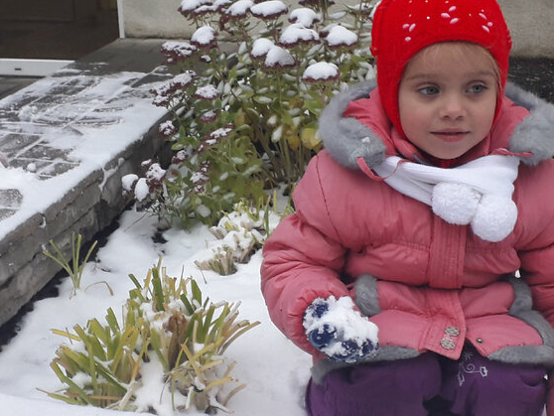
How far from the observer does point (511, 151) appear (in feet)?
5.77

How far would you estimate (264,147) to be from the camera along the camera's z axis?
3.19m

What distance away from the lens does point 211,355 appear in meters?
2.04

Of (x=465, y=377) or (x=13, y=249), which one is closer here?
(x=465, y=377)

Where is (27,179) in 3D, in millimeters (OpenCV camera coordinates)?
(-770, -89, 2655)

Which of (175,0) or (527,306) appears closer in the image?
(527,306)

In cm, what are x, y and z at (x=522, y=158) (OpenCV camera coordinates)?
(49, -10, 177)

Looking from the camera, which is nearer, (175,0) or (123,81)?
(123,81)

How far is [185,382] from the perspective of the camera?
197cm

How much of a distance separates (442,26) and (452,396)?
2.47 feet

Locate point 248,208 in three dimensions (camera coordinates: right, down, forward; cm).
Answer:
(-10, 0, 291)

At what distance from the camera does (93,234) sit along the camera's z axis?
2895 millimetres

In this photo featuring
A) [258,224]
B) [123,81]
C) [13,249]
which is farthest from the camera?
[123,81]

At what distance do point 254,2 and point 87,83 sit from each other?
1.01m

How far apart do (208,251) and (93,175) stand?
447 millimetres

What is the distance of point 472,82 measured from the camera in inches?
68.0

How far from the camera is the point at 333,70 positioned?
8.75 ft

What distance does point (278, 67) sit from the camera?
9.46ft

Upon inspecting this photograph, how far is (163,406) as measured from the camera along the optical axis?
196 cm

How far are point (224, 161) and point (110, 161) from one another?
384mm

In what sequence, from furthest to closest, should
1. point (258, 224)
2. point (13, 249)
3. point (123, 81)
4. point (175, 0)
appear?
1. point (175, 0)
2. point (123, 81)
3. point (258, 224)
4. point (13, 249)

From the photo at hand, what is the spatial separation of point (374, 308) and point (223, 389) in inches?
17.8

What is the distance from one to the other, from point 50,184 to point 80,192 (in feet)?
0.34
